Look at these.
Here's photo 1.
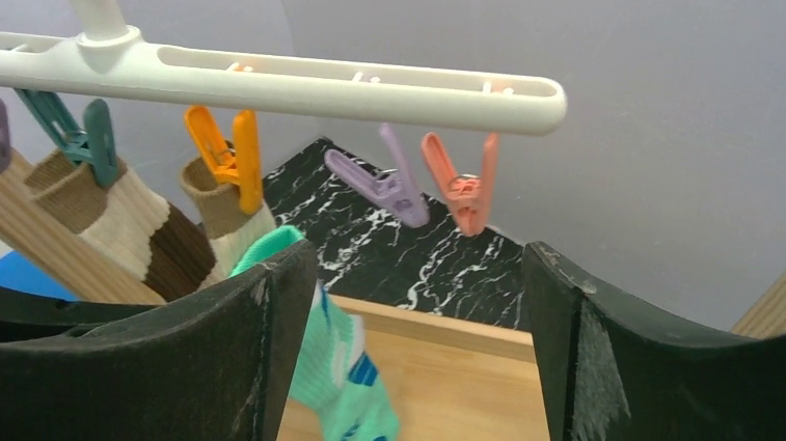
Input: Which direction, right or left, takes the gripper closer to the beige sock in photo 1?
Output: left
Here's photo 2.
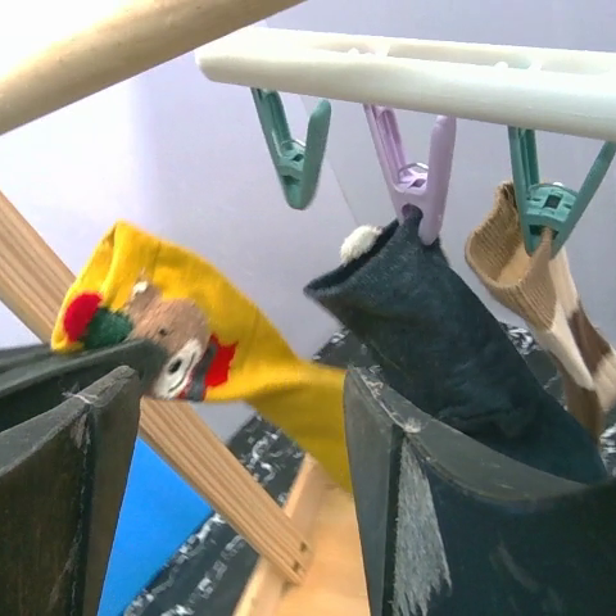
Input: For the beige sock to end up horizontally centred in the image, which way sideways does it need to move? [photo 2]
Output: left
